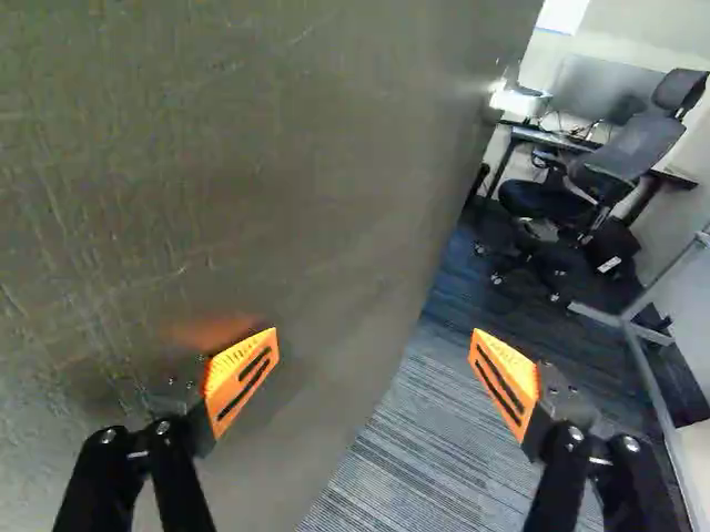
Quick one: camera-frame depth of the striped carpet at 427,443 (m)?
~0.92 m
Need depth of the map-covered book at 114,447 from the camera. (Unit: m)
no map-covered book in view
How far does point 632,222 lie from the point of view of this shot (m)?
~2.17 m
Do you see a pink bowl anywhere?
no
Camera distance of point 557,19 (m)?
~1.88 m
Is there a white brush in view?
no
